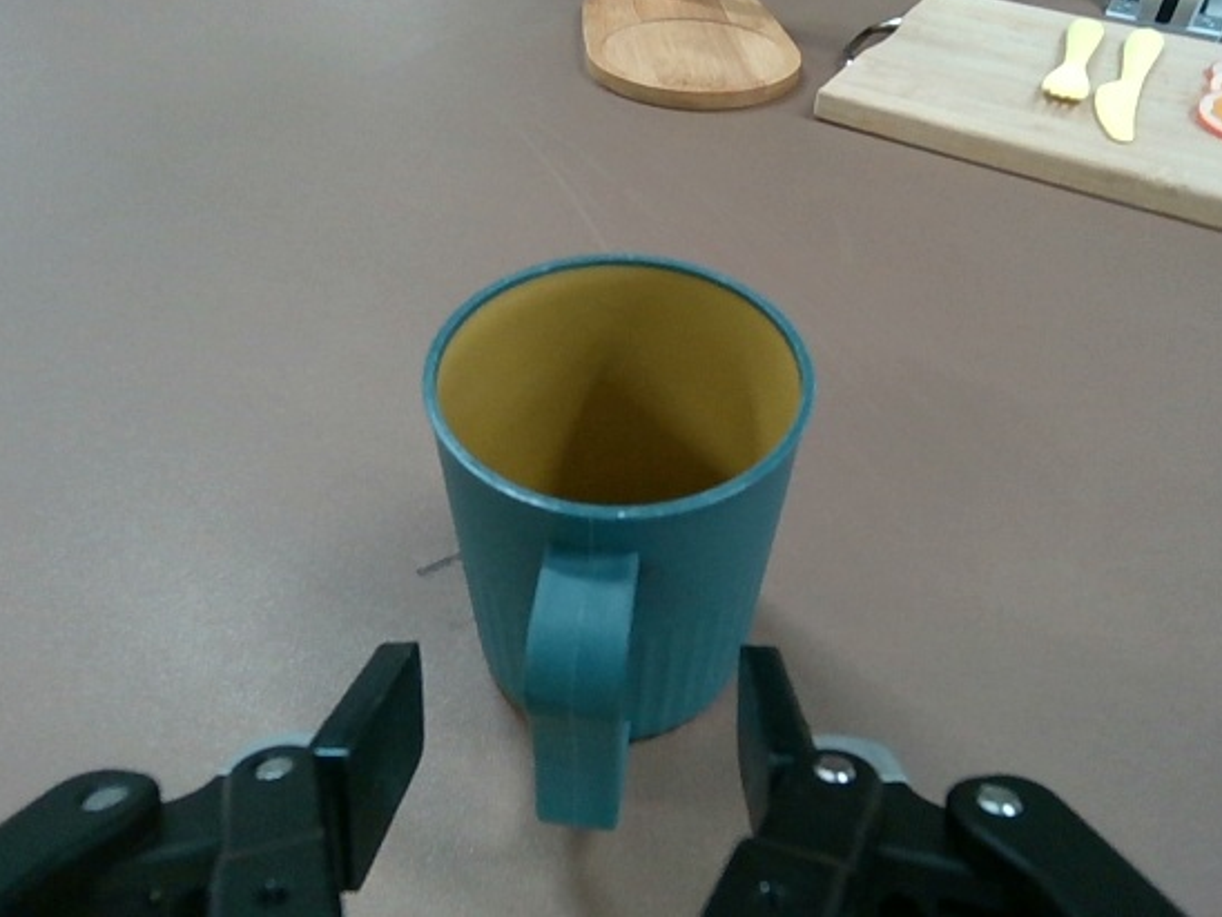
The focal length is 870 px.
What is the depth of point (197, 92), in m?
0.512
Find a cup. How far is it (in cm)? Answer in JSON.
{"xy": [621, 398], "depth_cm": 24.0}
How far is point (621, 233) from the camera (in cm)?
40.5
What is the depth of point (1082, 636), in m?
0.249
